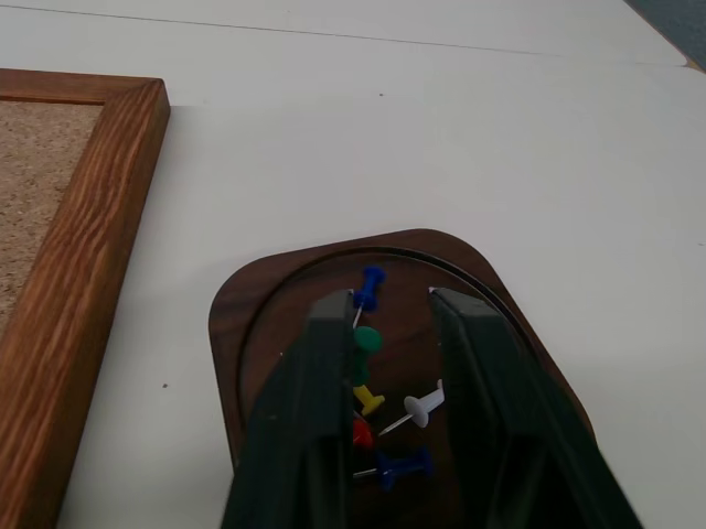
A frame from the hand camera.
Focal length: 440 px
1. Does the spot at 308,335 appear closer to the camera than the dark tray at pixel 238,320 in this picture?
Yes
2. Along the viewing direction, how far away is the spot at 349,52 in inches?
9.5 inches
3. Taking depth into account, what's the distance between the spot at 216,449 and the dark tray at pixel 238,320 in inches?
1.3 inches
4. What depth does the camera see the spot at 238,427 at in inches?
4.2 inches
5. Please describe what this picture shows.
The picture shows dark gripper fingers above a dark brown wooden tray holding several colourful push pins, on a white surface beside a wood-framed cork board.
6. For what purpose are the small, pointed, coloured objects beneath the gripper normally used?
They are normally used to fasten papers or notes to a board.
